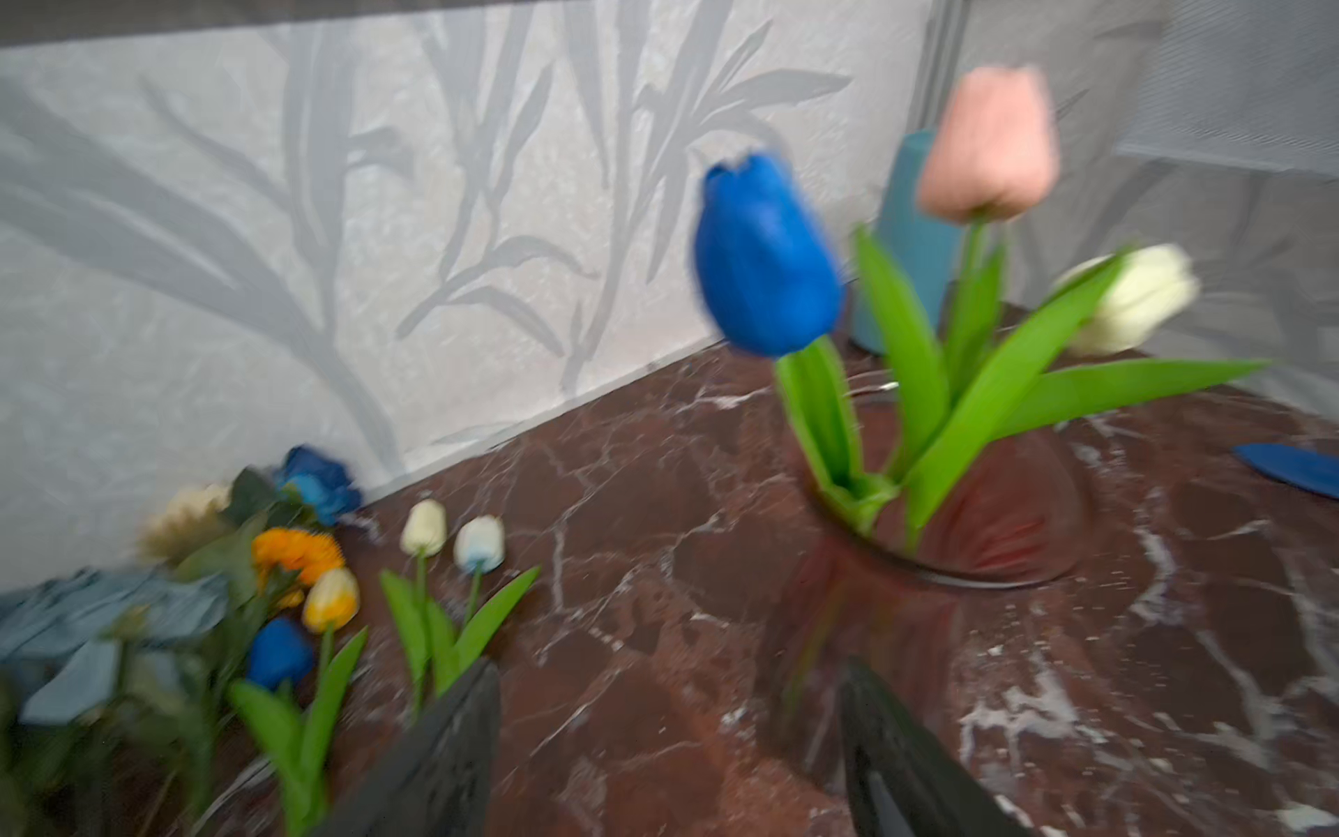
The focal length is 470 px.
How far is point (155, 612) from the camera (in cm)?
29.7
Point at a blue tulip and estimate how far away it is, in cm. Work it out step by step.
Location: (764, 266)
Opposite edges: (699, 285), (818, 229)
Size in pixels = sqrt((818 - 699)^2 + (285 - 229)^2) = 132 px
Actual size ≈ 2.8 cm
Depth = focal length * actual size / size in pixels = 470 * 2.8 / 132 = 10.0 cm
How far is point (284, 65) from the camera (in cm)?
32.8
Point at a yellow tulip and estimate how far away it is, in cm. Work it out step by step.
Location: (332, 600)
Opposite edges: (312, 586), (351, 618)
Size in pixels = sqrt((351 - 312)^2 + (618 - 586)^2) = 50 px
Actual size ≈ 3.7 cm
Depth = focal length * actual size / size in pixels = 470 * 3.7 / 50 = 34.8 cm
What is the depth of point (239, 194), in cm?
34.6
